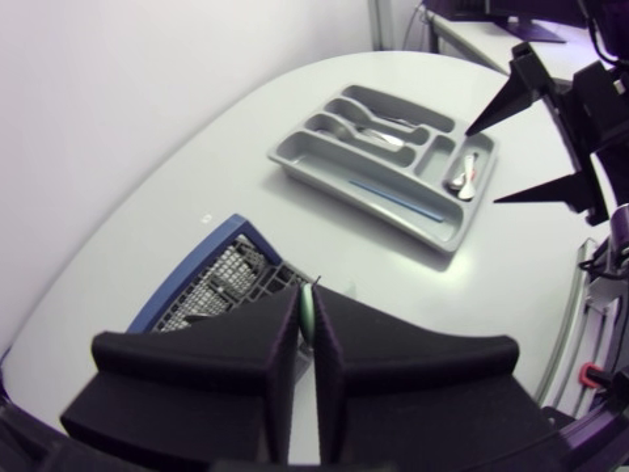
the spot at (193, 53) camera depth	59.2 centimeters
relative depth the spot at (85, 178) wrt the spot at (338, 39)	-44.4 centimeters
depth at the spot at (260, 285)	30.7 centimeters
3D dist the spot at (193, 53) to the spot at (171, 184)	33.8 centimeters
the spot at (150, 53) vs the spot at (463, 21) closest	the spot at (150, 53)
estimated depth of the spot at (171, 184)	61.9 centimeters
